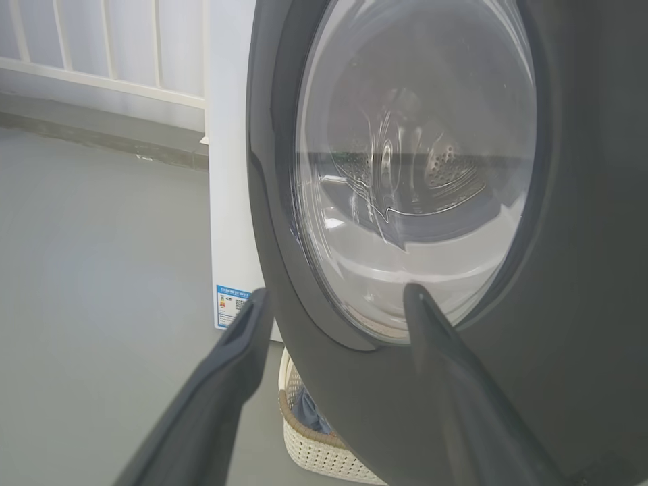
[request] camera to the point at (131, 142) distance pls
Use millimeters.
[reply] 1162 mm.
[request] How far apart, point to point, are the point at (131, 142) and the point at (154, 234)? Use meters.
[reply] 0.481 m.
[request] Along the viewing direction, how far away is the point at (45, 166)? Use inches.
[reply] 42.2 in.
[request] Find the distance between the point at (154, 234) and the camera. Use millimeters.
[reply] 883 mm.
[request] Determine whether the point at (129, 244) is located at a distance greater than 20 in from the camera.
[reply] Yes.
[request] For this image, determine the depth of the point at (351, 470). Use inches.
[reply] 16.8 in.
